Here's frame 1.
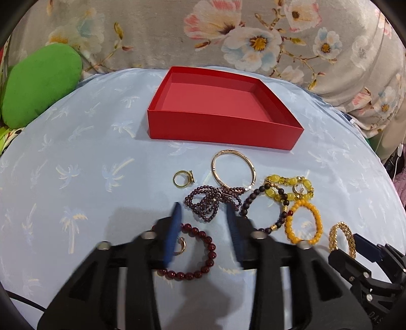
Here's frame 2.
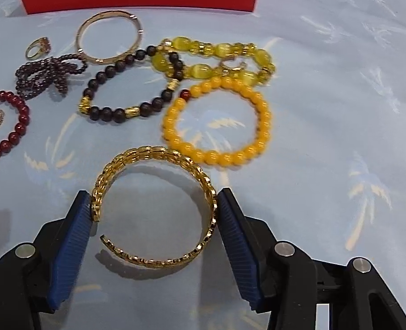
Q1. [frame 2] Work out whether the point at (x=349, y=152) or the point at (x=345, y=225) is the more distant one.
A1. As for the point at (x=349, y=152) and the point at (x=345, y=225), the farther away is the point at (x=349, y=152).

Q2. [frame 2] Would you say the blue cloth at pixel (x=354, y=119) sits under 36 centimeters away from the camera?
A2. yes

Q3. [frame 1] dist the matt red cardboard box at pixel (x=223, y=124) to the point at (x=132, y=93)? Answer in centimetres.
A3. The matt red cardboard box at pixel (x=223, y=124) and the point at (x=132, y=93) are 23.3 centimeters apart.

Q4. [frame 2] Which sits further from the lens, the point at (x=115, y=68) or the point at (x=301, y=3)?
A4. Between the point at (x=301, y=3) and the point at (x=115, y=68), the object deeper in the scene is the point at (x=301, y=3).

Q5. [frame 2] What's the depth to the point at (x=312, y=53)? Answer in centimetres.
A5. The camera depth at the point at (x=312, y=53) is 19.7 centimeters.

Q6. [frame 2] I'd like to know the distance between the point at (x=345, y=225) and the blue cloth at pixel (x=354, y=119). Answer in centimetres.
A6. The point at (x=345, y=225) and the blue cloth at pixel (x=354, y=119) sit about 7.5 centimeters from each other.

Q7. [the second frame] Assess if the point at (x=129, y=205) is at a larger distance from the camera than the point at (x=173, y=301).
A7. yes

